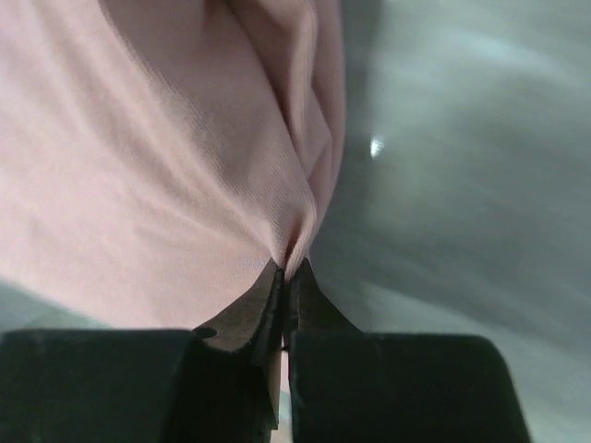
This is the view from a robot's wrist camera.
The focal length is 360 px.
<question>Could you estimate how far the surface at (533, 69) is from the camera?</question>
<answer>About 0.086 m.</answer>
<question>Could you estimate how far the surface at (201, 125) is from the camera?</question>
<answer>About 0.116 m.</answer>
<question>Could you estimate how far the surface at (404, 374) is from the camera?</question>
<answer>About 0.031 m.</answer>
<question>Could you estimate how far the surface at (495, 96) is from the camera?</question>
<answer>About 0.092 m.</answer>
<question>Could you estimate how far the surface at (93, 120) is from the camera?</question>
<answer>About 0.143 m.</answer>
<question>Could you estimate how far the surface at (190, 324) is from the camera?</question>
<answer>About 0.195 m.</answer>
